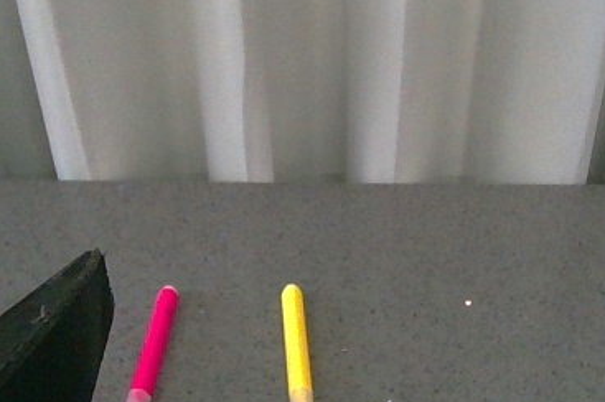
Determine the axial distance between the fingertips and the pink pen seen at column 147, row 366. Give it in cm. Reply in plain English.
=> Ignoring sideways offset, the pink pen seen at column 147, row 366 is ahead of the fingertips along the gripper's pointing direction by 22.5 centimeters.
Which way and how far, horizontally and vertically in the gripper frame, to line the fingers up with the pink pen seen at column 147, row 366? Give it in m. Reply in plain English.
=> To line the gripper up with the pink pen seen at column 147, row 366 in its own frame, it should move 0.122 meters to the left and 0.292 meters down.
